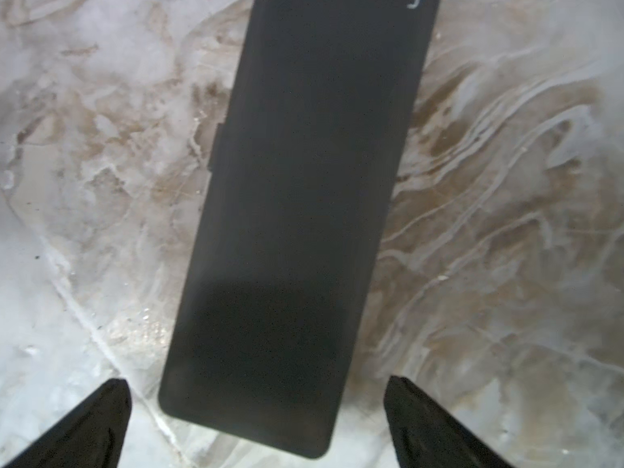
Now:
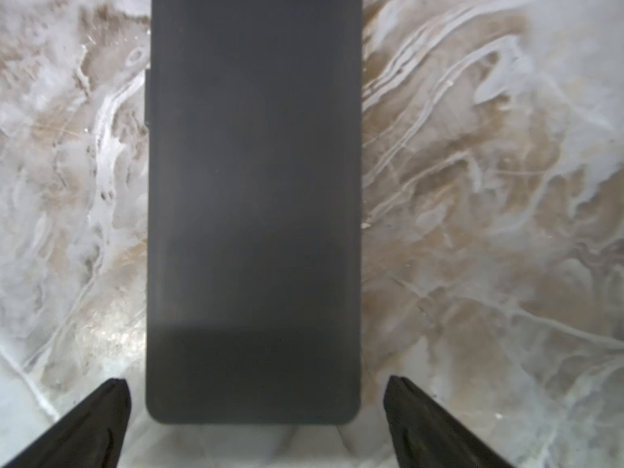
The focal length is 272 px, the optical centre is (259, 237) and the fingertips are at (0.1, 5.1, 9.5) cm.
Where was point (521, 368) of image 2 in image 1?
[586, 409]
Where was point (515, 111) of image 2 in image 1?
[585, 175]
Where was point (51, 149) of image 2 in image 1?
[168, 208]
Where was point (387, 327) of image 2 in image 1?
[462, 368]
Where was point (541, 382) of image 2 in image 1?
[606, 422]
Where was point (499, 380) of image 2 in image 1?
[566, 419]
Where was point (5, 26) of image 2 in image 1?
[129, 102]
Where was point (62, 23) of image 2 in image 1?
[177, 99]
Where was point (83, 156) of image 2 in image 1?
[195, 214]
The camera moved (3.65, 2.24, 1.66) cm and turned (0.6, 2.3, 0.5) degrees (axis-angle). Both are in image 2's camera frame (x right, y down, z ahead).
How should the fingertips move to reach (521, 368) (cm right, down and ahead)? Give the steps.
Match in image 1: (586, 409)
Lens distortion: small
With the camera's turn undone = (586, 409) rotated by (-0.6, -2.3, -0.5) degrees = (564, 402)
Parallax in x = 564 - 521 = 43 px
Pixels from centre = 564 - 259 = 305 px
Depth = (focal length · move right - pixels from centre · move ahead) / parallax = (272 · 3.65 - 305 · 1.66) / 43 = (992.8 - 506.3) / 43 = 486.5 / 43 = 11.3 cm
Right of the camera ≈ 10.9 cm
Down from the camera ≈ 5.1 cm
From the fingertips = (right, down, depth) - fingertips = (10.9, 5.1, 11.3) - (0.1, 5.1, 9.5) = (10.8, 0.0, 1.8) cm
Would closing now pinch that exact spot? no
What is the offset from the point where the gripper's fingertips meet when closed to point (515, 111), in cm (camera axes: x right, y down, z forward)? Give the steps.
Match in image 1: (585, 175)
Lens distortion: small
With the camera's turn undone = (585, 175) rotated by (-0.6, -2.3, -0.5) degrees = (558, 178)
Parallax in y = 178 - 111 = 67 px
Pixels from centre = 178 - 237 = -59 px
Depth = (focal length · move down - pixels from centre · move ahead) / parallax = (272 · 2.24 - (-59) · 1.66) / 67 = (609.28 - (-97.94)) / 67 = 707.22 / 67 = 10.6 cm
Right of the camera ≈ 10.0 cm
Down from the camera ≈ -4.6 cm
From the fingertips = (right, down, depth) - fingertips = (10.0, -4.6, 10.6) - (0.1, 5.1, 9.5) = (9.9, -9.7, 1.1) cm
Would closing now pinch that exact spot? no
